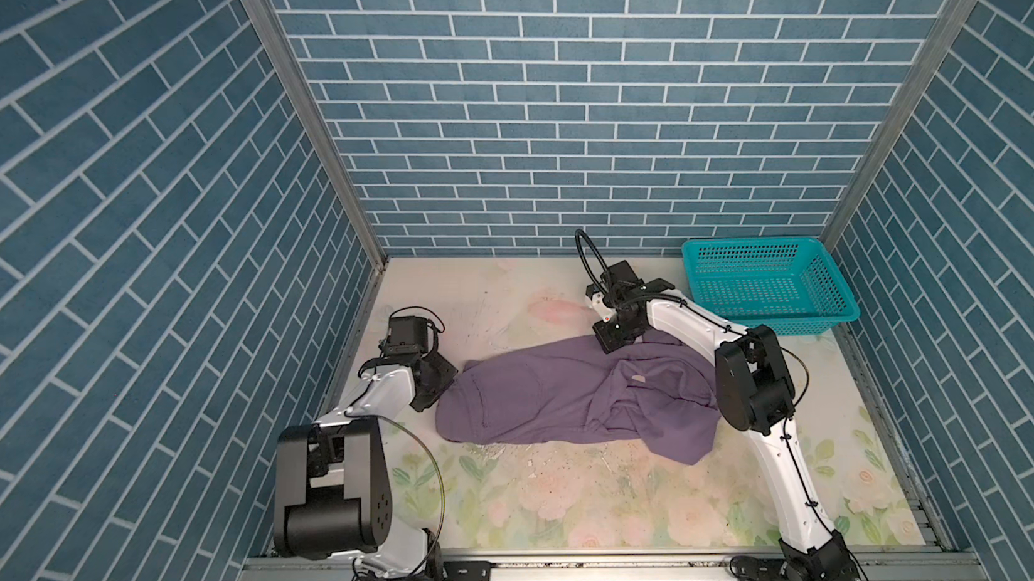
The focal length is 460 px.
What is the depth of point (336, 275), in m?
1.075
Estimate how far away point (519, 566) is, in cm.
78.2
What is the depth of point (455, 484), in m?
0.861
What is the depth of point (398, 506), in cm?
83.6
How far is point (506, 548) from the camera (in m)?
0.800
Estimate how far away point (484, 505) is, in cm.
83.9
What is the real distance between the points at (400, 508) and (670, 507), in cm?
48.8
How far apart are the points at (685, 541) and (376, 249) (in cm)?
100.3
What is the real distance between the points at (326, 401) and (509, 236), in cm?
57.9
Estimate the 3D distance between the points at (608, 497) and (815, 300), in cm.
69.0
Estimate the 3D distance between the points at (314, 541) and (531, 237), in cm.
88.6
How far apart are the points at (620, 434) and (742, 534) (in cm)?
27.2
